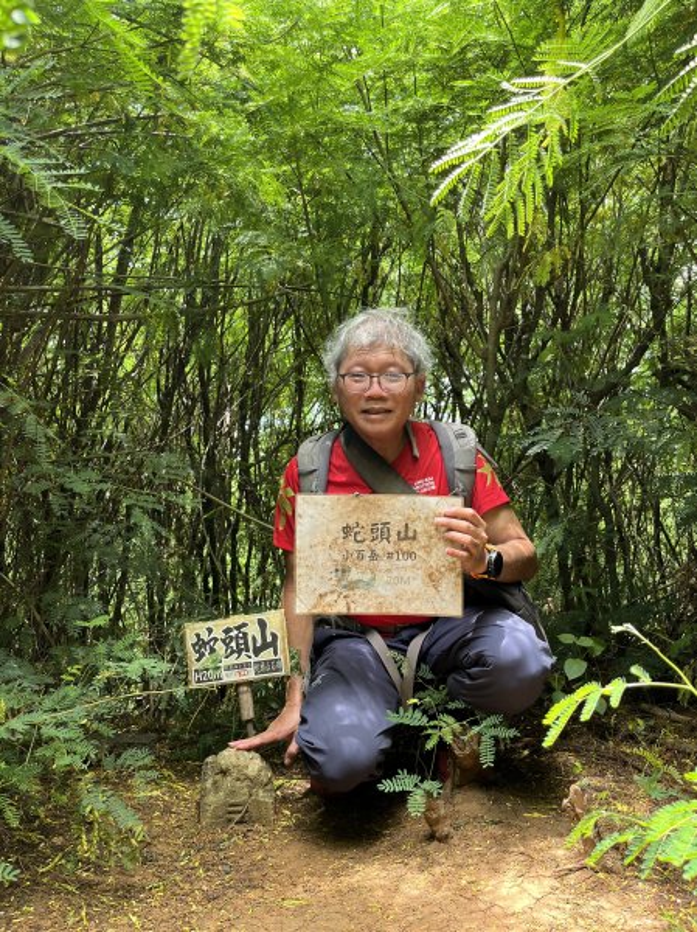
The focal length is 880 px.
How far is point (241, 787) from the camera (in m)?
2.438
